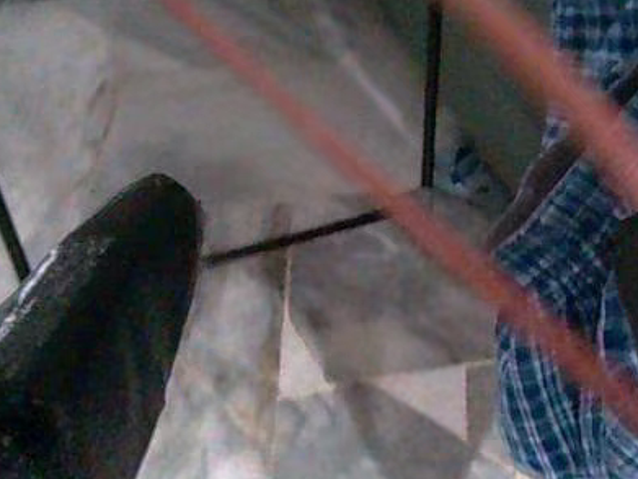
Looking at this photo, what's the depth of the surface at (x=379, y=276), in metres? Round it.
About 0.96 metres.

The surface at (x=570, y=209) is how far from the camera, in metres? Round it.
It's roughly 0.32 metres from the lens.

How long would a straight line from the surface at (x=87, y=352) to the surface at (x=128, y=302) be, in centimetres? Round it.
My estimate is 1 centimetre.

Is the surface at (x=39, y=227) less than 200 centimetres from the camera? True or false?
true

